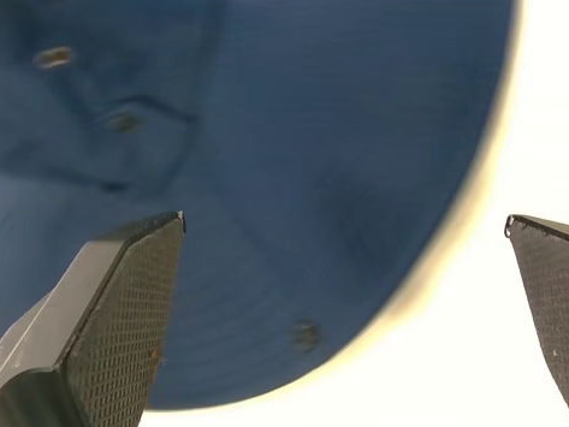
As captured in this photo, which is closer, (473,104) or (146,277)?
(146,277)

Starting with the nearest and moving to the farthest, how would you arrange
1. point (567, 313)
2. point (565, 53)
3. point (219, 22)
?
point (567, 313), point (565, 53), point (219, 22)

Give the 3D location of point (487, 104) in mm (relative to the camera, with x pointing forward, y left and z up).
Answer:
(155, -68, 37)

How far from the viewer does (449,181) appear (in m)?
0.159

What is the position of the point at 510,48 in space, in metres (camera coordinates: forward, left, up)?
(0.153, -0.076, 0.055)

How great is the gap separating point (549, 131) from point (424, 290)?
0.066m

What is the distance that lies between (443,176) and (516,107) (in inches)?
1.27

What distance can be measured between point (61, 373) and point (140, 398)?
2.3 centimetres

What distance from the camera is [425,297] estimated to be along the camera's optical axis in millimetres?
163

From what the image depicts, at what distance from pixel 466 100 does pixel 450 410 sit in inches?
4.08

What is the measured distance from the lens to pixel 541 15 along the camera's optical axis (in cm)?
14.7

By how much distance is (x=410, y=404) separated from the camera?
164mm

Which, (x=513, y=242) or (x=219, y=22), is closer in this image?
(x=513, y=242)

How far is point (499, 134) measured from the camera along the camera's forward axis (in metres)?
0.153

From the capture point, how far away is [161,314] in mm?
89

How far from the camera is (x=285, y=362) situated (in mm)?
191

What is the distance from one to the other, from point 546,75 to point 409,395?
4.57 inches

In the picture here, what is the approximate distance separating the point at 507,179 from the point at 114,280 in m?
0.127

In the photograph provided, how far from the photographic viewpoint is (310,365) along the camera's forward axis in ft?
0.611

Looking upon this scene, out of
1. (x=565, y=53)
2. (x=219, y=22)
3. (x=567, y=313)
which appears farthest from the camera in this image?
(x=219, y=22)

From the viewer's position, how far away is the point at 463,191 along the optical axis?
0.157m

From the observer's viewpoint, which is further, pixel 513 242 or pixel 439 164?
pixel 439 164

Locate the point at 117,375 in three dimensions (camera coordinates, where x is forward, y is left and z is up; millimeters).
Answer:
(71, 24, -24)
